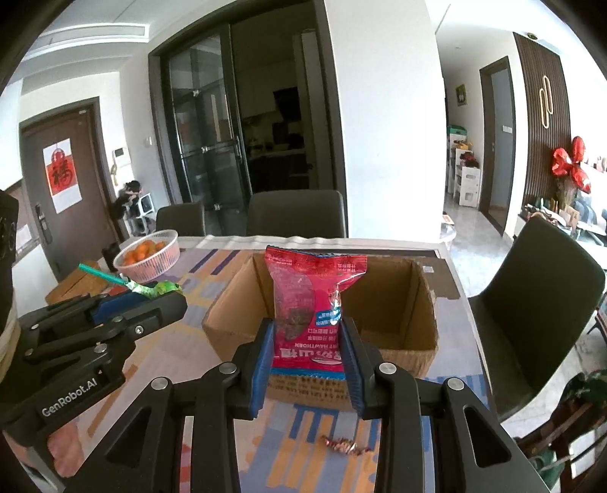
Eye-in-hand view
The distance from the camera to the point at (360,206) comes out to 1.40 m.
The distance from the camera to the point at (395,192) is 1.29 m.
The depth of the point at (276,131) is 2.09 m.
